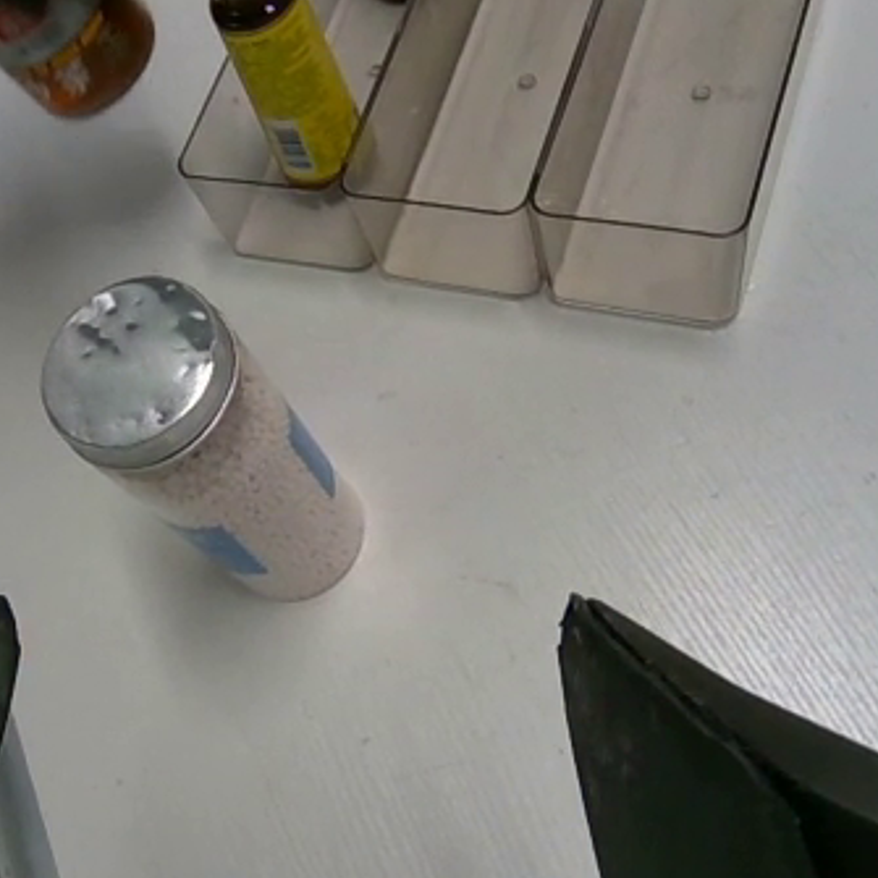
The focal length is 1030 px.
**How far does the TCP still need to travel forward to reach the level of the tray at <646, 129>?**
33.2 centimeters

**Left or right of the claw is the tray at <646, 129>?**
Right

